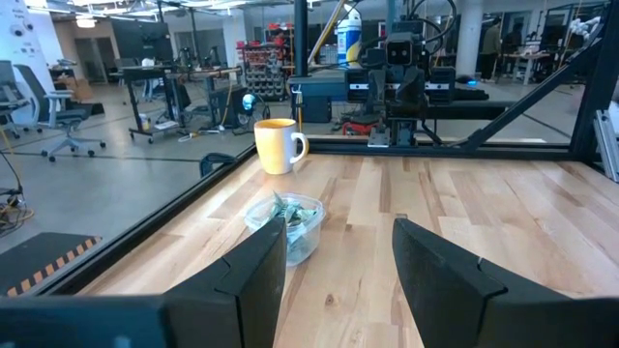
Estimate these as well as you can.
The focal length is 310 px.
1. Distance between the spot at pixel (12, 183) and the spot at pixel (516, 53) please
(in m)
around 4.686 meters
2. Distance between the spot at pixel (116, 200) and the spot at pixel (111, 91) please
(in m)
around 2.632 meters
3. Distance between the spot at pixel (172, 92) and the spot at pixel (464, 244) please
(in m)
around 3.595 meters
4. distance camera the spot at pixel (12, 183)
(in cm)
around 225.7 centimeters
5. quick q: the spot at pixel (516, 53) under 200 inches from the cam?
yes
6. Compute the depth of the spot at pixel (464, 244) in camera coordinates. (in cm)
around 33.0 centimeters
